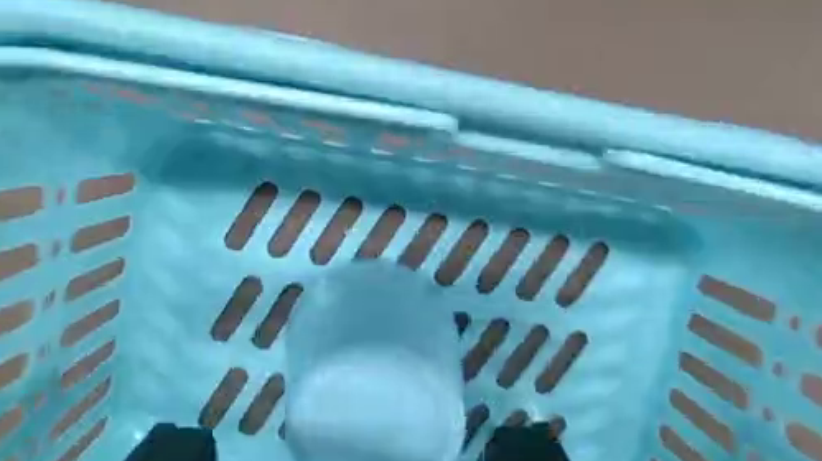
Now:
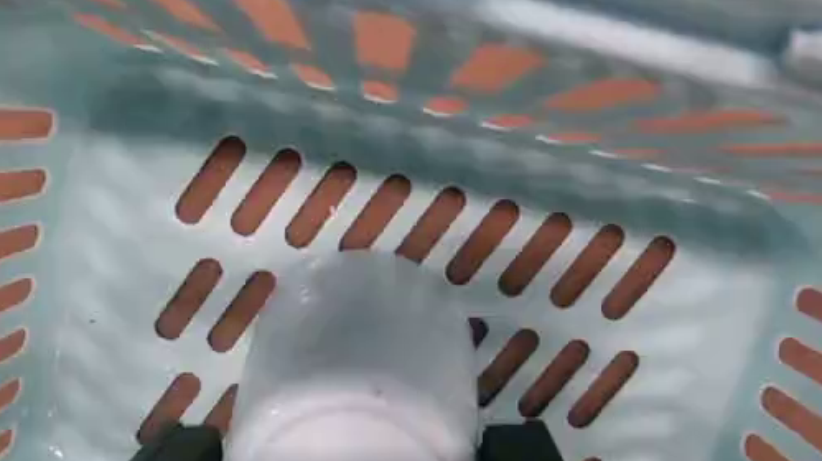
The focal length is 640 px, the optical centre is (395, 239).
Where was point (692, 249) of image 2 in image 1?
[621, 251]
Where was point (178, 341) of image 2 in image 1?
[229, 342]
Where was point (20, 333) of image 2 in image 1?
[111, 342]
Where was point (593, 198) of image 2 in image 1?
[546, 214]
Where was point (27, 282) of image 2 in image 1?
[116, 302]
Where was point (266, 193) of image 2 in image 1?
[294, 224]
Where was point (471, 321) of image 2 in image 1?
[456, 315]
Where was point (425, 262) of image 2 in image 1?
[419, 270]
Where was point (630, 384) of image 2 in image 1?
[581, 357]
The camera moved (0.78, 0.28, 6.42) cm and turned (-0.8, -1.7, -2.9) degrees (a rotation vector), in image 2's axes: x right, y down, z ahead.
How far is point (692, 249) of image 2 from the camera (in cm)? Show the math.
In image 1: (621, 251)
Lens distortion: small
Corrected for the turn = (621, 251) rotated by (0.8, 1.7, 2.9) degrees = (642, 254)
Shift in x = 642 - 692 = -50 px
Pixels from centre = 642 - 395 = 247 px
Depth = (focal length · move right - pixels from centre · move ahead) / shift = (640 · 0.78 - 247 · 6.42) / (-50) = (499.2 - 1585.74) / (-50) = -1086.54 / (-50) = 21.7 cm
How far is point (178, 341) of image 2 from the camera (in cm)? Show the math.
In image 1: (229, 342)
Lens distortion: small
Corrected for the turn = (229, 342) rotated by (0.8, 1.7, 2.9) degrees = (245, 324)
Shift in x = 245 - 178 = 67 px
Pixels from centre = 245 - 395 = -150 px
Depth = (focal length · move right - pixels from centre · move ahead) / shift = (640 · 0.78 - (-150) · 6.42) / 67 = (499.2 - (-963)) / 67 = 1462.2 / 67 = 21.8 cm
